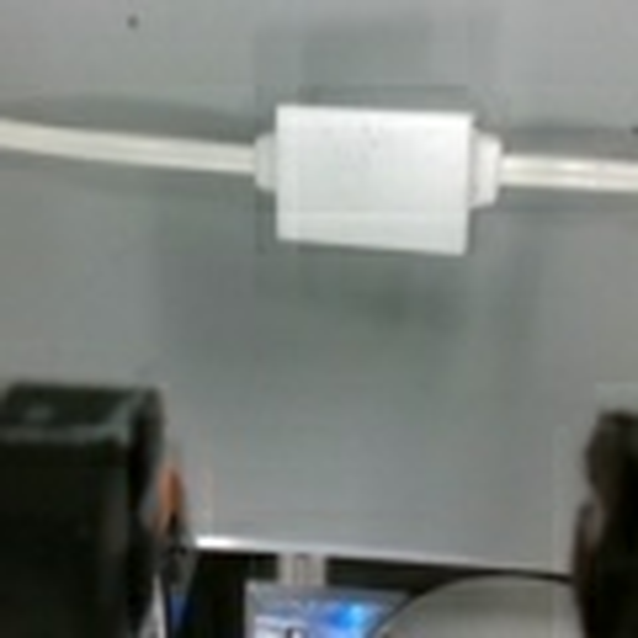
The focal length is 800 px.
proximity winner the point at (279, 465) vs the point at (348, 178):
The point at (348, 178).
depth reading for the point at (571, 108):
8 inches.
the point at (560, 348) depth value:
9 inches.
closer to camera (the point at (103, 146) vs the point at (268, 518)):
The point at (103, 146).
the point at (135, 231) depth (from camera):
8 inches.
